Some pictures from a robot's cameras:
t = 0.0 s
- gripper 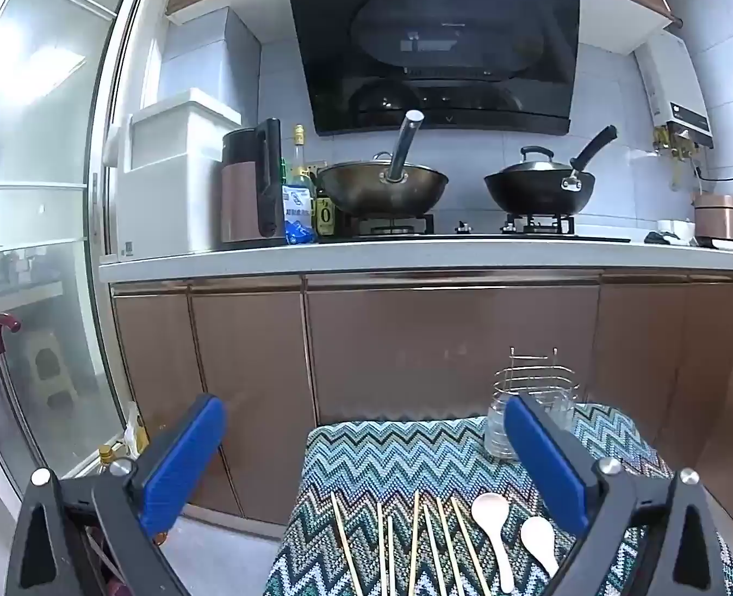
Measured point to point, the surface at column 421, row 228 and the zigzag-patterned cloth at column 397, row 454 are 573 millimetres apart.
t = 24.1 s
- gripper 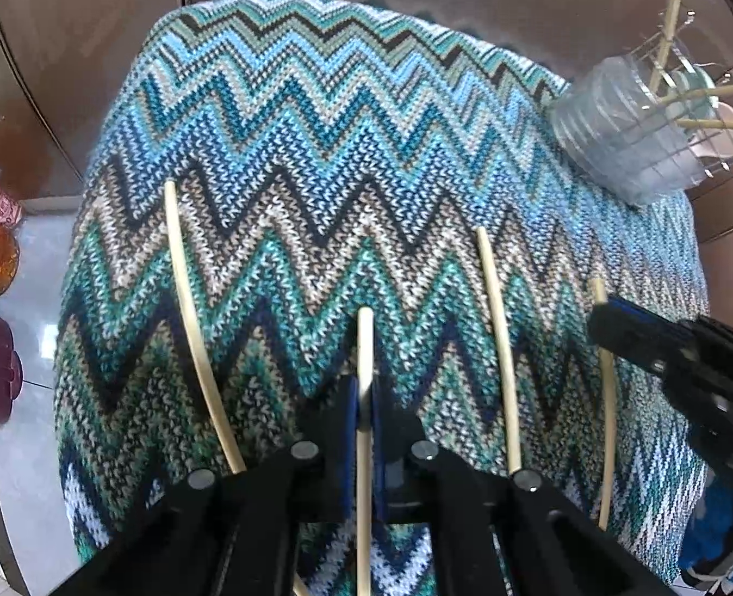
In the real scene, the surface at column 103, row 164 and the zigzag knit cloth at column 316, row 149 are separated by 105 millimetres, point to point.
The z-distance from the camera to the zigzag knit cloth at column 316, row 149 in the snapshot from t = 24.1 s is 150 millimetres.
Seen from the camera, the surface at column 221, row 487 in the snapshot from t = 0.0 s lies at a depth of 735 millimetres.
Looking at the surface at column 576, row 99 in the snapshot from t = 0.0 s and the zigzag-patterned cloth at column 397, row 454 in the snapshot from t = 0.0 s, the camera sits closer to the zigzag-patterned cloth at column 397, row 454 in the snapshot from t = 0.0 s.
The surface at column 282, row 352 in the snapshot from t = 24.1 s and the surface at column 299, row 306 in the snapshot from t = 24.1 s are 20 millimetres apart.
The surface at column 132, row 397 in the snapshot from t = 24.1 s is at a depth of 102 millimetres.
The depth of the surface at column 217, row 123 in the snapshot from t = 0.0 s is 674 millimetres.
